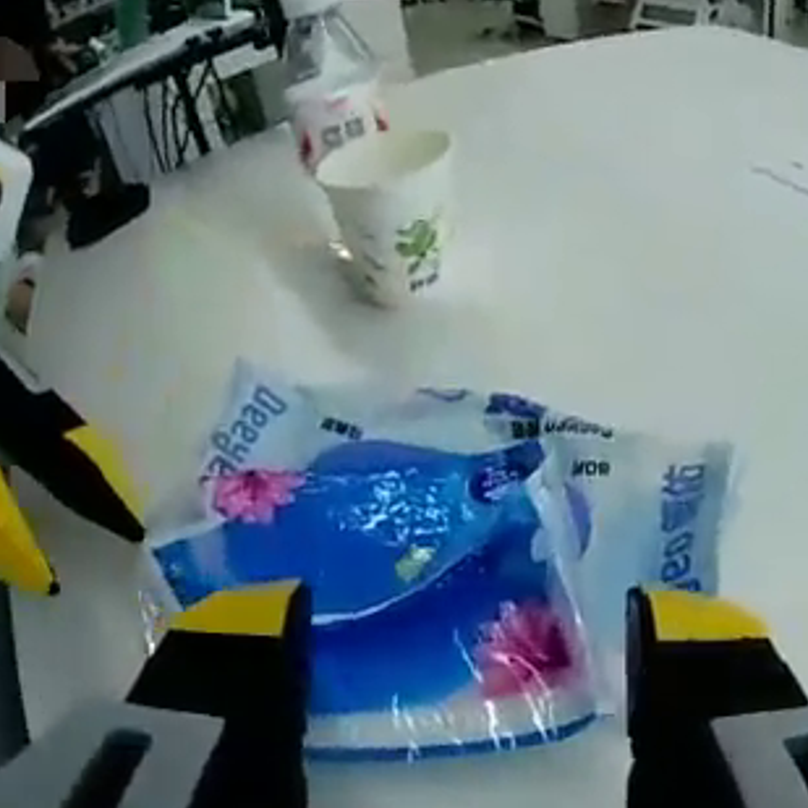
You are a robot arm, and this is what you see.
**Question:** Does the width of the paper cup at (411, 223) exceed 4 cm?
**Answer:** Yes

